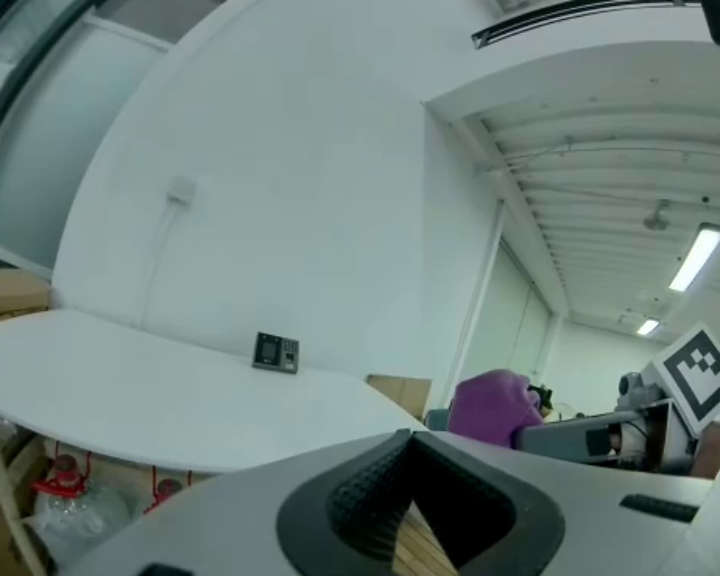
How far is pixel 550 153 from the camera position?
135.9 cm

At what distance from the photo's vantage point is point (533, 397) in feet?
0.51

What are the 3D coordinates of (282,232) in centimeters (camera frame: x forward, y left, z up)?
(99.7, 32.4, 23.3)

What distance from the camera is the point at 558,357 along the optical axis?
3938mm

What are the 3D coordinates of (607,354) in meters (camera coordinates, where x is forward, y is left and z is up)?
(3.156, -5.162, -1.245)

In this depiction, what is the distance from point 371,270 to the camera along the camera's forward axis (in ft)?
4.15

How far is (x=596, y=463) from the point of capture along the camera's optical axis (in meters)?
0.09

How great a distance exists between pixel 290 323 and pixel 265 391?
1.496 feet

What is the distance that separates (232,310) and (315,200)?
58.0cm

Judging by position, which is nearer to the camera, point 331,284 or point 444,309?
point 331,284

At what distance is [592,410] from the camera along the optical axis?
298.3cm

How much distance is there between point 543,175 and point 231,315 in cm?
250.5

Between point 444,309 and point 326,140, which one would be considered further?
point 444,309

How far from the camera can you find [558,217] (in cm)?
198.6

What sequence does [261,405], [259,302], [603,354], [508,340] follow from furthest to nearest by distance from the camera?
1. [603,354]
2. [508,340]
3. [259,302]
4. [261,405]

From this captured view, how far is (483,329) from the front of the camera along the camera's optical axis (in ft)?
7.67

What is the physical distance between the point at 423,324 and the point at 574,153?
5.923 feet

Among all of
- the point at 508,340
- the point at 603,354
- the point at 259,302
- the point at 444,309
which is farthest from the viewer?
the point at 603,354

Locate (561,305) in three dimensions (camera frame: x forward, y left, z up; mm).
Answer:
(3847, -4228, -253)

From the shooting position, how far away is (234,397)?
512 millimetres

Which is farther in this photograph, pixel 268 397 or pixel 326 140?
pixel 326 140

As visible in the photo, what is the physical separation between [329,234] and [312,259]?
0.471 ft

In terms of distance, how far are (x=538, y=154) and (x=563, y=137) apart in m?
0.24
